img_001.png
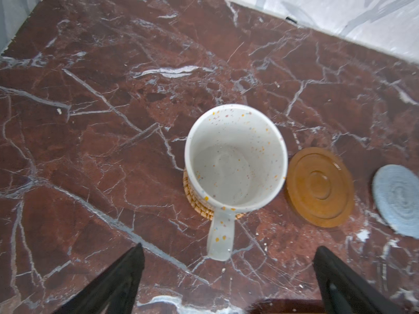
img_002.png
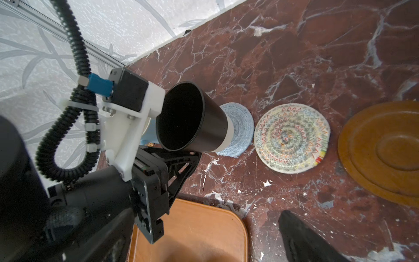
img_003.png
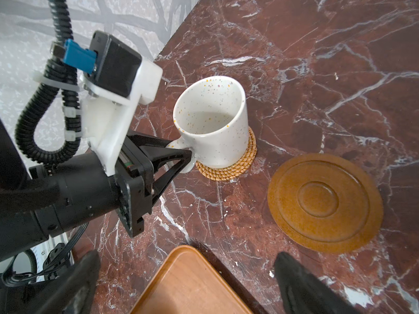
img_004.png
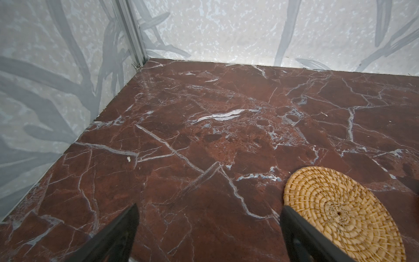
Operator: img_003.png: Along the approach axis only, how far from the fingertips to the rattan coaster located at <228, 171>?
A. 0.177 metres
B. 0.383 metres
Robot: A
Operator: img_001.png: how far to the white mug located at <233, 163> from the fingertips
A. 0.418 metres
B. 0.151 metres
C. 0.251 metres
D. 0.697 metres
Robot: B
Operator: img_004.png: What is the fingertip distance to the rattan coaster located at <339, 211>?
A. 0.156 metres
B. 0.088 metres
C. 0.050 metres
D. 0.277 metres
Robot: A
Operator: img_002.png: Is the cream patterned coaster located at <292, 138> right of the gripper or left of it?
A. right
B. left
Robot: A
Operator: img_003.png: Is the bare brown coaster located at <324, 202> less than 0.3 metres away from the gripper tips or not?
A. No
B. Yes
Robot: B
